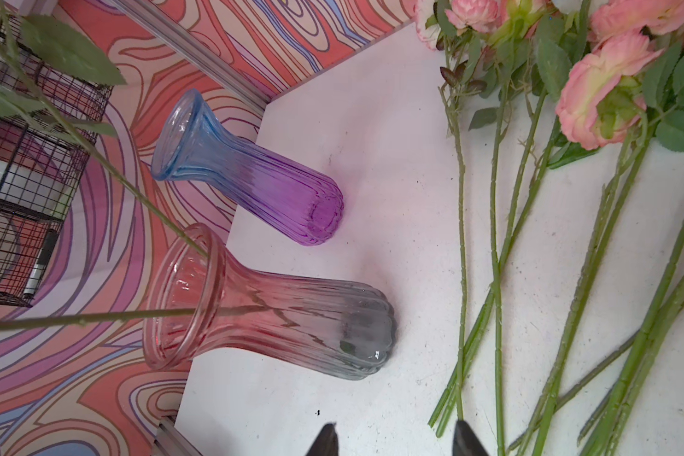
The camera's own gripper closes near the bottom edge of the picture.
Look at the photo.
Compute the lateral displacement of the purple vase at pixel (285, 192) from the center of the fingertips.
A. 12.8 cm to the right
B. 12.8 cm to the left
B. 12.8 cm to the left
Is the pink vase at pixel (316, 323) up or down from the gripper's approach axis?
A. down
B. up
A. down
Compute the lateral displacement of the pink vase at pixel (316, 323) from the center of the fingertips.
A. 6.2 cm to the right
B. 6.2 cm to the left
B. 6.2 cm to the left
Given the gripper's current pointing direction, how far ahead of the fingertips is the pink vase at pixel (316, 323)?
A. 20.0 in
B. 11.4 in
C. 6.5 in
C. 6.5 in
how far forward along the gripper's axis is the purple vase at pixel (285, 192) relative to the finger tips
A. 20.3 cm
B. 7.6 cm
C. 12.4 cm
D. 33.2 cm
D. 33.2 cm
